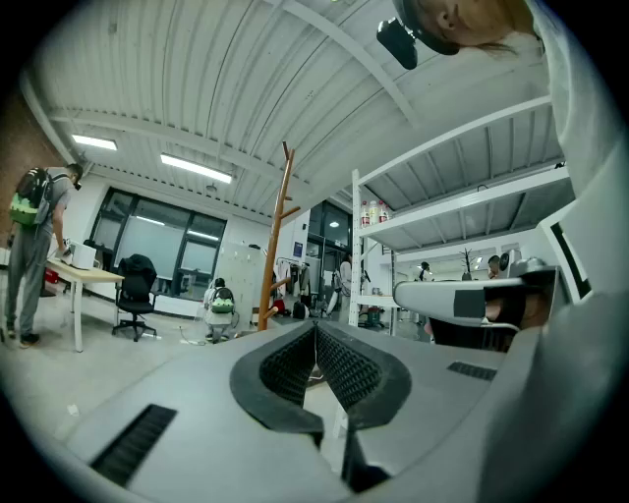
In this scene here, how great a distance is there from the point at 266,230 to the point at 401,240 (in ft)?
11.801

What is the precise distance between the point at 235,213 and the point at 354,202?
11.152ft

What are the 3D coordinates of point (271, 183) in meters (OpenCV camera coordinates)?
(-0.826, -1.315, 2.685)

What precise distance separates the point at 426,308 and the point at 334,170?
8.380ft

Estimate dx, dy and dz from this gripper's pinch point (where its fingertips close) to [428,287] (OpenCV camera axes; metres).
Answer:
(0.085, -0.024, -0.009)

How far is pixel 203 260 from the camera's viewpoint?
3202 millimetres

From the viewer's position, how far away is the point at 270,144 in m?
1.827

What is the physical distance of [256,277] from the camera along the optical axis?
340.0 cm

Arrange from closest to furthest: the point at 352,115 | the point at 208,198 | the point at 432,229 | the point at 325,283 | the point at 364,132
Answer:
the point at 432,229 → the point at 352,115 → the point at 364,132 → the point at 208,198 → the point at 325,283

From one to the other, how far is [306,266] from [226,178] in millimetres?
2944

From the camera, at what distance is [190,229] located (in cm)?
306.8

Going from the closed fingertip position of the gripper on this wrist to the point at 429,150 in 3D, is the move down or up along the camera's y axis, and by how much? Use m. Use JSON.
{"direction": "up", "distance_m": 0.667}

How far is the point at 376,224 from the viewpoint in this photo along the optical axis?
0.853 meters

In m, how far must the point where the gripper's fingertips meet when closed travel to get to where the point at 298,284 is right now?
3.865

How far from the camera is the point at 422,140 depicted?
4.479 ft

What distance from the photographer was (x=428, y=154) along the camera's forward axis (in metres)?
0.702

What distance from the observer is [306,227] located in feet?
15.987

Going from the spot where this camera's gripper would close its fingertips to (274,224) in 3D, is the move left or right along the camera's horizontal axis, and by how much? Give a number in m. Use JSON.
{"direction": "left", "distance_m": 0.161}

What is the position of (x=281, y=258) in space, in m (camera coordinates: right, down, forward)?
(-0.879, 0.221, 3.932)

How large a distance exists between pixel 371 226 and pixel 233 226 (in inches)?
139.33

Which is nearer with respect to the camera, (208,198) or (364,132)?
(364,132)

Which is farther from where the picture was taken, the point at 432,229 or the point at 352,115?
the point at 352,115

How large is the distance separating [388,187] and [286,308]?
11.596ft

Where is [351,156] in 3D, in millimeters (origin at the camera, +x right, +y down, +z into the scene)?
(545, -1385, 1938)

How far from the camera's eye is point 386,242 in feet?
3.514

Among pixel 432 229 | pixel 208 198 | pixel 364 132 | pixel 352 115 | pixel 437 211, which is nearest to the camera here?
pixel 437 211
